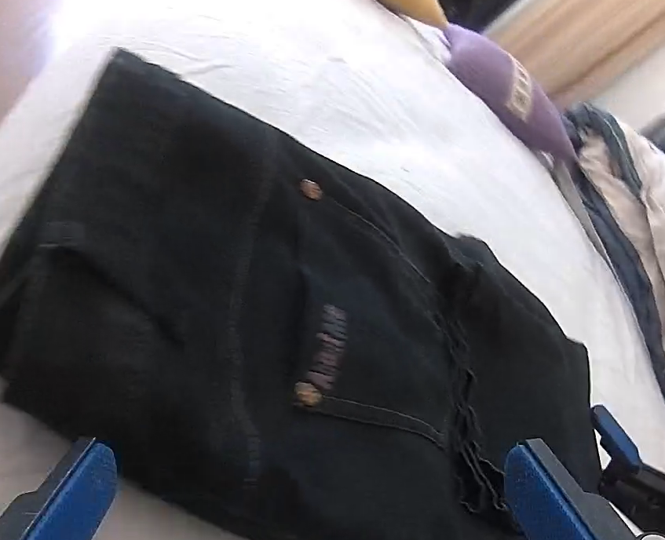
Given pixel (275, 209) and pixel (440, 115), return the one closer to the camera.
pixel (275, 209)
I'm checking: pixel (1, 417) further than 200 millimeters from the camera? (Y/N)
N
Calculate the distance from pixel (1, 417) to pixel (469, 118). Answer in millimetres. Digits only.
901
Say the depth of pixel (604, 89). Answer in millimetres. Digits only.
2959
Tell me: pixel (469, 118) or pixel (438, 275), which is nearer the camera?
pixel (438, 275)
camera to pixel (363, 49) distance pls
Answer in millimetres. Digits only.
645
